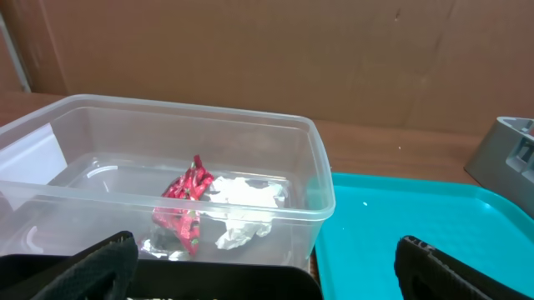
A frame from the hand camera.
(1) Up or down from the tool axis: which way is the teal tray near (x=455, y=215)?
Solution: Go down.
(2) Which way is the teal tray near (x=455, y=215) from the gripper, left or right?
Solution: It's right for the teal tray.
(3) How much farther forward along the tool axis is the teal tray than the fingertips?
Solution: About 22.6 cm.
